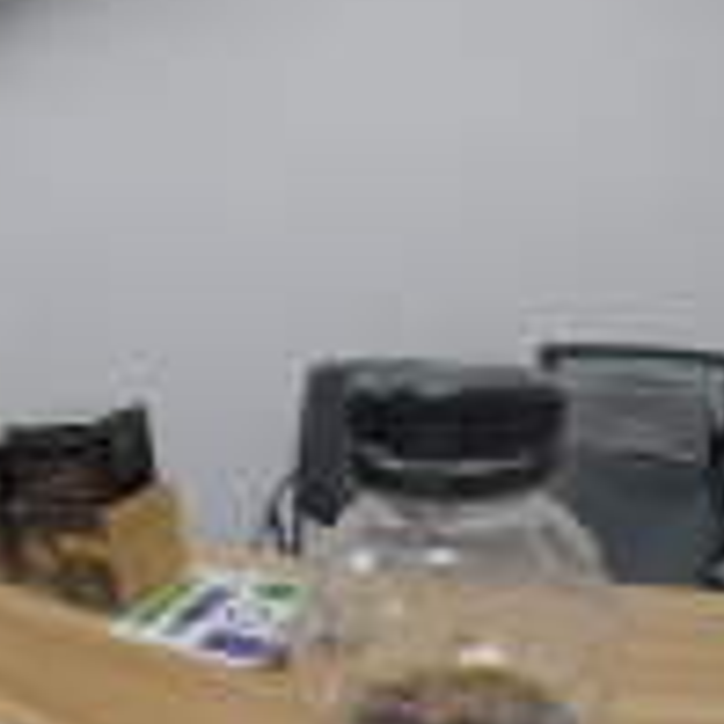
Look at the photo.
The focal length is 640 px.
Which is more close to camera, pixel column 106, row 720 or pixel column 98, row 500?
Answer:
Pixel column 106, row 720
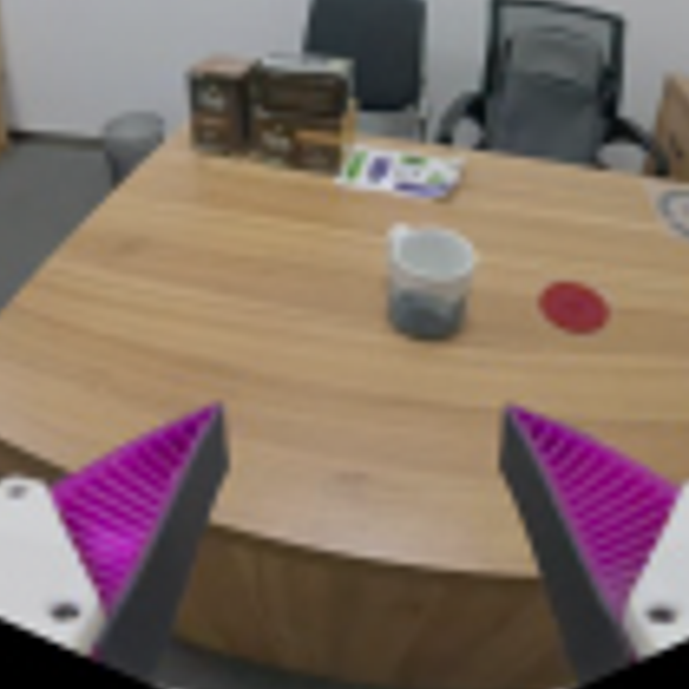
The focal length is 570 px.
Which is more close to camera, pixel column 377, row 462 or the large wooden conference table at column 259, row 324?
Answer:
Pixel column 377, row 462
